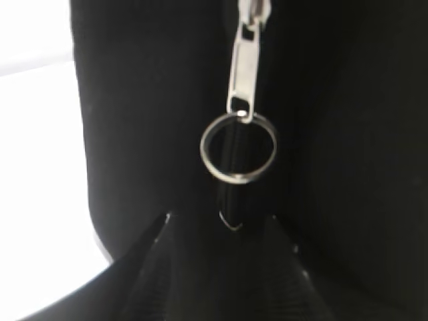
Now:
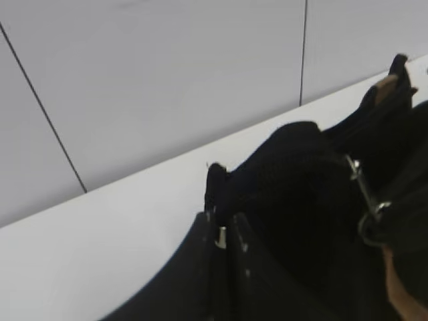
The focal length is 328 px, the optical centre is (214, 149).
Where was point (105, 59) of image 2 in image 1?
out of view
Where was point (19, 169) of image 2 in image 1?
out of view
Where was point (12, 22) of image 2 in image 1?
out of view
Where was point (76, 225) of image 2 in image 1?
out of view
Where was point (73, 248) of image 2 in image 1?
out of view
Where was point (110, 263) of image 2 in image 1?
out of view
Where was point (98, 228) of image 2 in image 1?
out of view
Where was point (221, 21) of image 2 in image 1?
out of view
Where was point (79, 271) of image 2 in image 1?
out of view
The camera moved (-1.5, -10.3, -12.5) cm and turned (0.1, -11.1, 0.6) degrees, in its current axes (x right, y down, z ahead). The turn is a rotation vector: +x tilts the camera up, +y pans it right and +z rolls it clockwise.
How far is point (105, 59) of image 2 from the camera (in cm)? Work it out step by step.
Same point in image 1: out of view, so can't triangulate
Depth ≈ 39.4 cm
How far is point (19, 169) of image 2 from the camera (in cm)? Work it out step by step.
Same point in image 1: out of view, so can't triangulate
Depth ≈ 41.1 cm
